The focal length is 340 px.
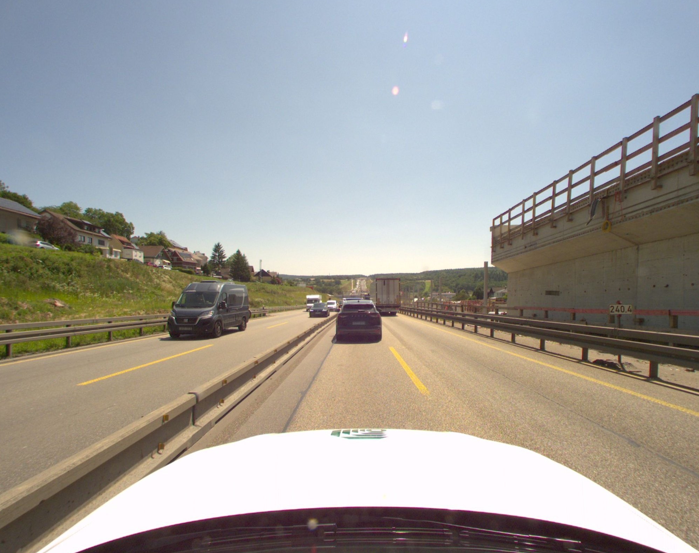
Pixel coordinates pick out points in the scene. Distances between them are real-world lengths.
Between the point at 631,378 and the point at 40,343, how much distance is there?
1657cm

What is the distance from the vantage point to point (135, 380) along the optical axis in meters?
6.70

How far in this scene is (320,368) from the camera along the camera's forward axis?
25.0ft

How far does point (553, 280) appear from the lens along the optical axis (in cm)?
1673

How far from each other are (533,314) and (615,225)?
8157 millimetres

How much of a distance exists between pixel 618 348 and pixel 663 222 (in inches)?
215

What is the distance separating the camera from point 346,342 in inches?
505

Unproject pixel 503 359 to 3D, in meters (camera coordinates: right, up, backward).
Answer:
(4.03, -2.15, -8.69)

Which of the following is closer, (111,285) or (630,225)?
(630,225)

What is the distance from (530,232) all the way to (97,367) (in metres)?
18.0

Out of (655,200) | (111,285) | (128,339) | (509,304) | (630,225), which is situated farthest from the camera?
(111,285)

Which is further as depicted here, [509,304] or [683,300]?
[509,304]

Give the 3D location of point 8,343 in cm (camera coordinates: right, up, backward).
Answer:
(-950, -187, -955)

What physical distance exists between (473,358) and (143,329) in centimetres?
1539

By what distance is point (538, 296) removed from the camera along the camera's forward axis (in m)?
18.1

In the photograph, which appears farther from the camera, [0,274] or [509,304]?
[0,274]

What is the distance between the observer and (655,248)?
36.1 feet

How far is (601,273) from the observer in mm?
13449

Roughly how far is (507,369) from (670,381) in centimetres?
275

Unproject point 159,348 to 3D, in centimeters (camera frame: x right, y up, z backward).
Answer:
(-637, -244, -1143)

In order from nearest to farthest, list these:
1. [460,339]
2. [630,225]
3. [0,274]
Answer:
[630,225], [460,339], [0,274]

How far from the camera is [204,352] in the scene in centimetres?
1045

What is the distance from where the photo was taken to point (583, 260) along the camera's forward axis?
1459cm
